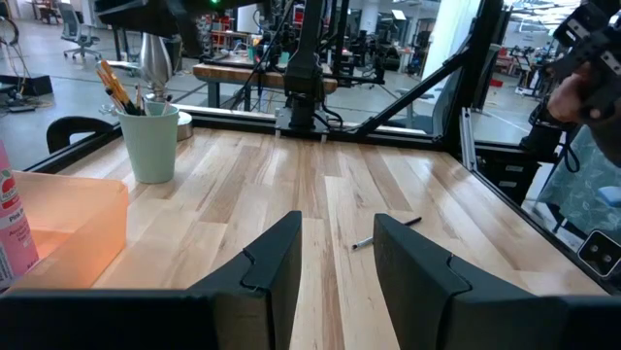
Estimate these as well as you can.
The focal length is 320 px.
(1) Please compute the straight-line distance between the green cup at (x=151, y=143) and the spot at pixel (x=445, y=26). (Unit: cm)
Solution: Close to 408.3 centimetres.
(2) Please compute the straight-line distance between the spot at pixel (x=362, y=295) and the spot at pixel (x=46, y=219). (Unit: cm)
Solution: Close to 36.0 centimetres.
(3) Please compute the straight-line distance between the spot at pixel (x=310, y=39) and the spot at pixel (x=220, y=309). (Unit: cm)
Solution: Close to 70.8 centimetres.
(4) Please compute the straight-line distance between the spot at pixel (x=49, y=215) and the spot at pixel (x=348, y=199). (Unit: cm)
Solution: Close to 38.5 centimetres.
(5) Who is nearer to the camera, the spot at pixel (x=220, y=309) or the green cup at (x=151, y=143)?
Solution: Closer: the spot at pixel (x=220, y=309)
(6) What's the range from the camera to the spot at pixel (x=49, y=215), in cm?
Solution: Approximately 34.8 centimetres.
